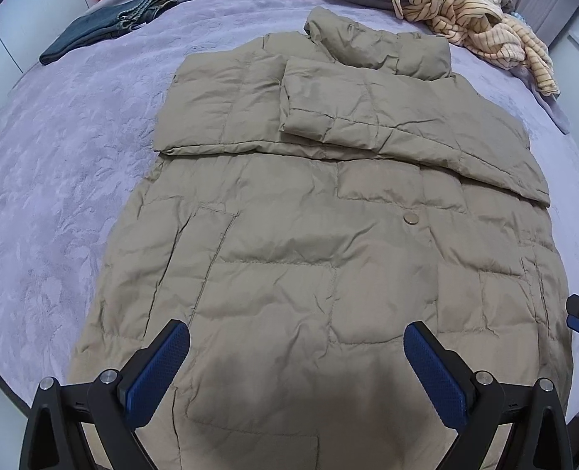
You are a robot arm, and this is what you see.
Question: Give the depth of the surface at column 429, row 95 relative to the camera. I need it in m. No need to be exact. Leave out the unit.
Answer: 0.26

Question: Give the depth of the surface at column 358, row 134 relative to the camera. I need it in m. No need to be exact. Leave out the unit.
Answer: 0.23

Question: Give the depth of the surface at column 340, row 256 relative to the camera. I need it in m. No need to be exact. Leave out the unit.
Answer: 0.19

Question: Give the depth of the surface at column 474, row 315 relative to the camera. I need it in m. No need to be exact. Leave out the unit.
Answer: 0.17

